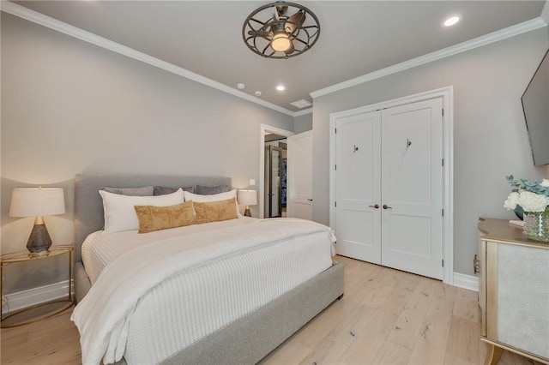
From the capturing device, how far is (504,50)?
234 centimetres

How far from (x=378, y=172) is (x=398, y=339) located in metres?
2.05

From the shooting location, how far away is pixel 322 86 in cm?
362

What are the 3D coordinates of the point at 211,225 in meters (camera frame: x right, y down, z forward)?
(-0.67, 0.46, 2.43)

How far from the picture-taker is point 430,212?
2.77 m

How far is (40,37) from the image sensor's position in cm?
217

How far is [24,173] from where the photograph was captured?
209 cm

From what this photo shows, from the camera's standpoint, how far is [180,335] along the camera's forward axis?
3.75 feet

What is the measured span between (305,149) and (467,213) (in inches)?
105

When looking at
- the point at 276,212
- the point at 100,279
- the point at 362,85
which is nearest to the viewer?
the point at 100,279

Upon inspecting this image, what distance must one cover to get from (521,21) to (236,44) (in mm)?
2824

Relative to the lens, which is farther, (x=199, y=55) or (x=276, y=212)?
(x=276, y=212)

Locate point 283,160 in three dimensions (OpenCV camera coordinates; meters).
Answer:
(0.24, -0.58, 5.99)

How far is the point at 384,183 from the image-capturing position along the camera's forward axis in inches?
123

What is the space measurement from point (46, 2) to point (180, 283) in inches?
106

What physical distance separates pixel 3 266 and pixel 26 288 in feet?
0.88

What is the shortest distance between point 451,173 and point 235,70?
300cm

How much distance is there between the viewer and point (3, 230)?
200cm

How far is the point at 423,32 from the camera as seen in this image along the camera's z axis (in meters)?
2.32

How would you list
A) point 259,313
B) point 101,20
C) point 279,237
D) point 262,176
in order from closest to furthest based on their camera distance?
point 259,313
point 279,237
point 101,20
point 262,176

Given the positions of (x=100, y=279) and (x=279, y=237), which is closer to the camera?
(x=100, y=279)

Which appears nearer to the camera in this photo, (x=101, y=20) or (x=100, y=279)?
(x=100, y=279)

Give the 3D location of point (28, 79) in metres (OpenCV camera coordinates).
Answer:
(-2.29, -0.96, 2.11)
